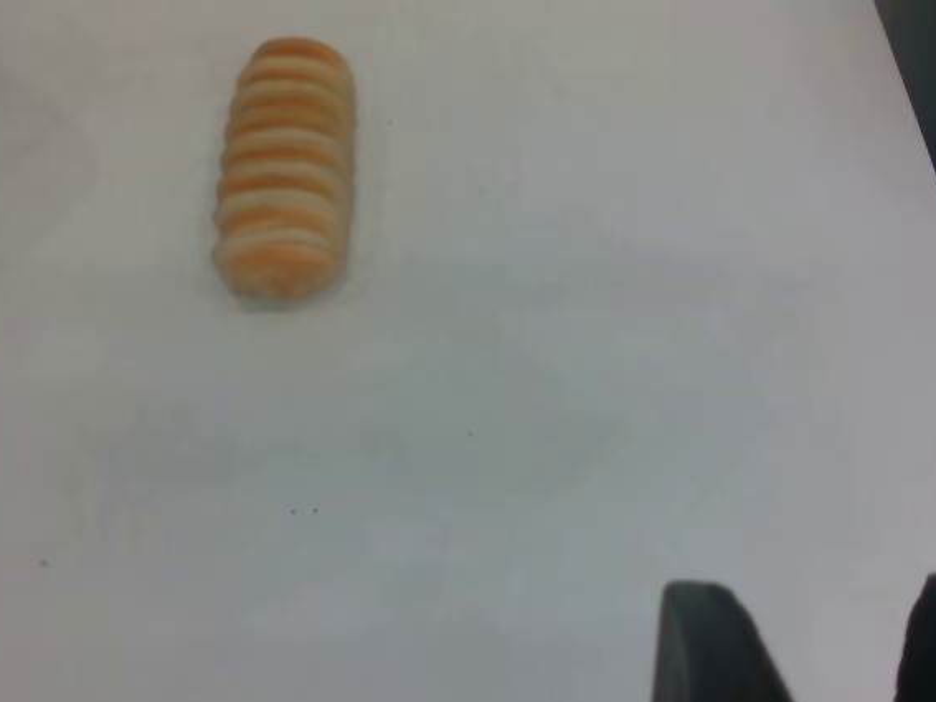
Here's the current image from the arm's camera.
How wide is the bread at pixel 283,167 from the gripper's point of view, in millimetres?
65 millimetres
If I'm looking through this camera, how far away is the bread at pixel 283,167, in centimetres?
47.6 centimetres
